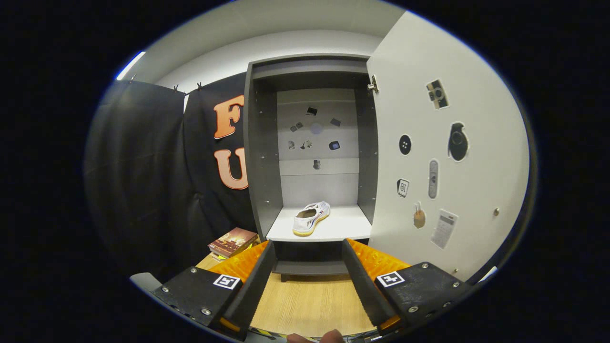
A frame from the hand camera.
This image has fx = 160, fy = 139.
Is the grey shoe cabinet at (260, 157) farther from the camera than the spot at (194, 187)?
no

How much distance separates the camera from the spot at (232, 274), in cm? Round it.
8 centimetres

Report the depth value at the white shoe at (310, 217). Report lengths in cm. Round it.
51 centimetres

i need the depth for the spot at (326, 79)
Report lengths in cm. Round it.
47 centimetres

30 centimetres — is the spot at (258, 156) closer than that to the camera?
no

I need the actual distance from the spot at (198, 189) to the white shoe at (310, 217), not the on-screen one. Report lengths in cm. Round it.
110 centimetres

